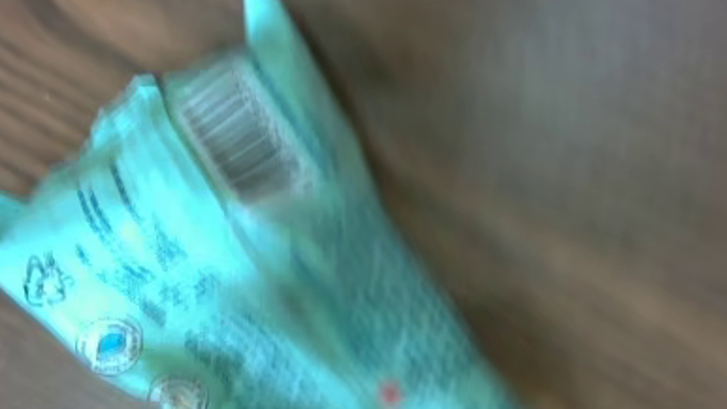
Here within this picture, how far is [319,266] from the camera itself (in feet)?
0.394

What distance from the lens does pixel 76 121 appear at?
0.458ft

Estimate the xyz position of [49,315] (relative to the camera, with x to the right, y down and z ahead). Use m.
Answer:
(-0.064, 0.023, 0.120)

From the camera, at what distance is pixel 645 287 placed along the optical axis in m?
0.137

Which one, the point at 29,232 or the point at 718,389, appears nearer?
the point at 29,232

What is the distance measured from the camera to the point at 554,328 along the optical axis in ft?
0.458

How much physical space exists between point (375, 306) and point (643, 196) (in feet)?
0.206

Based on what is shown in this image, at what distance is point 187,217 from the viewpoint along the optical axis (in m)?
0.117

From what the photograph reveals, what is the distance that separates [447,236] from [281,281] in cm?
4.0

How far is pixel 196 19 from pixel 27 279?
0.212 feet

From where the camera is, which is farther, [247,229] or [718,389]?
[718,389]

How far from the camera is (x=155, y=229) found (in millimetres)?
117

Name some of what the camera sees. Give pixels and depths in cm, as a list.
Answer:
- green packet (294, 334): 12.1 cm

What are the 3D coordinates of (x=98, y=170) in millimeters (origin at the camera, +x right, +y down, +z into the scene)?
(-52, -7, 120)

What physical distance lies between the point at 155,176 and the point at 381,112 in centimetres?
4.9

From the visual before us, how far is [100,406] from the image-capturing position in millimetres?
151

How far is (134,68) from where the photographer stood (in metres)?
0.137
